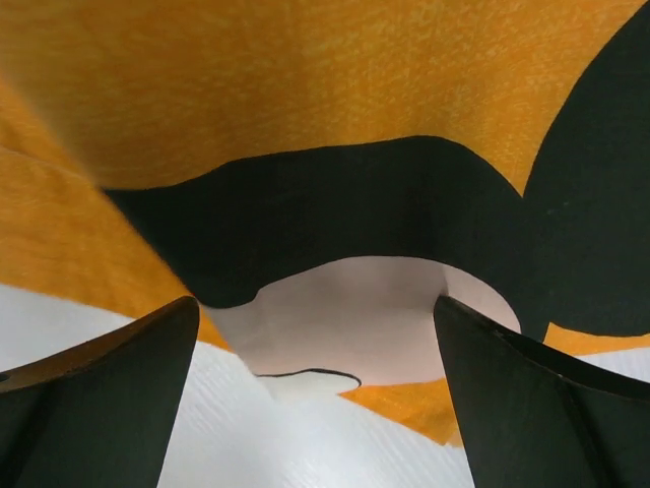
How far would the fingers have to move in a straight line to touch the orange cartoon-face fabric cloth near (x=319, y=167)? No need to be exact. 0.05 meters.
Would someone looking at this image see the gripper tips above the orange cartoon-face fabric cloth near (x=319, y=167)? No.
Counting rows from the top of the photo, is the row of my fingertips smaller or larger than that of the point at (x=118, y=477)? Smaller.
